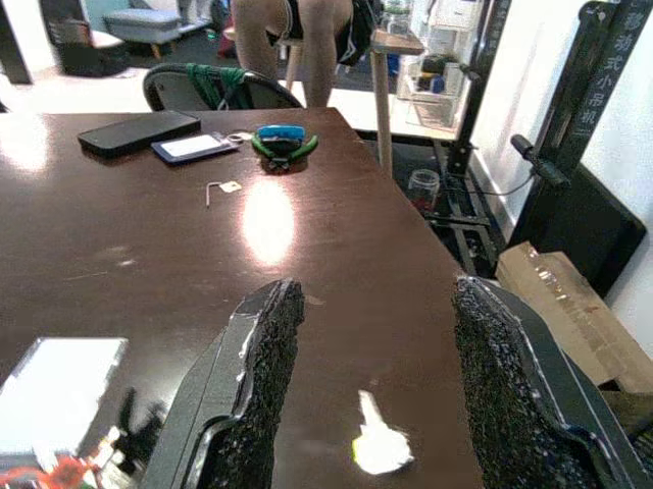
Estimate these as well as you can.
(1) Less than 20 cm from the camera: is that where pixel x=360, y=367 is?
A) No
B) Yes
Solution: A) No
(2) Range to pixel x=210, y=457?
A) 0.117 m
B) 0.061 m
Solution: B) 0.061 m
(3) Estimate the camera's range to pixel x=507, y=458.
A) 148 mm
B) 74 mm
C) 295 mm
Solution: B) 74 mm
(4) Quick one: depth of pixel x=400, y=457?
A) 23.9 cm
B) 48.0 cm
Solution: A) 23.9 cm
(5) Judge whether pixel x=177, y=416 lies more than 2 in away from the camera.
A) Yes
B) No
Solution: A) Yes
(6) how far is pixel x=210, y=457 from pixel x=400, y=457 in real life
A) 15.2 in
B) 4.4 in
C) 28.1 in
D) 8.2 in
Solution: D) 8.2 in
